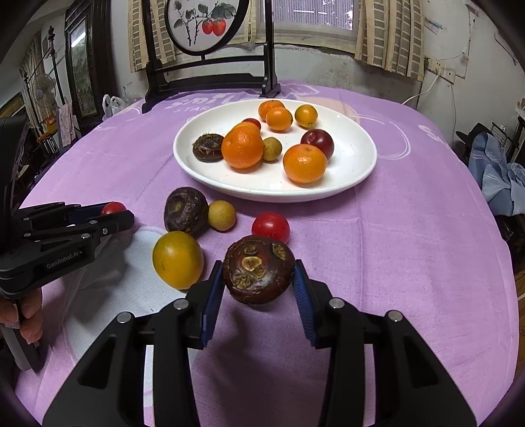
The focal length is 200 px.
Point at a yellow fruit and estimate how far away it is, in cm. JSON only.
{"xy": [177, 254], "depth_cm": 12.2}
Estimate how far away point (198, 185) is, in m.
0.213
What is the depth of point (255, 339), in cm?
11.4
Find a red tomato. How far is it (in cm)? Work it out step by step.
Position in the image: (270, 224)
Edges: (254, 220), (289, 231)
Apparent size = √((289 − 254)² + (231 − 220)²) = 37 px
Physical size ≈ 2.7 cm
Distance from the camera = focal length × physical size ÷ apparent size = 200 × 2.7 ÷ 37 = 14.6 cm
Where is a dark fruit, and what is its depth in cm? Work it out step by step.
Position in the image: (258, 267)
Edges: (224, 262), (290, 278)
Apparent size = √((290 − 224)² + (278 − 262)²) = 68 px
Physical size ≈ 3.8 cm
Distance from the camera = focal length × physical size ÷ apparent size = 200 × 3.8 ÷ 68 = 11.2 cm
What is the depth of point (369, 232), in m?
0.164
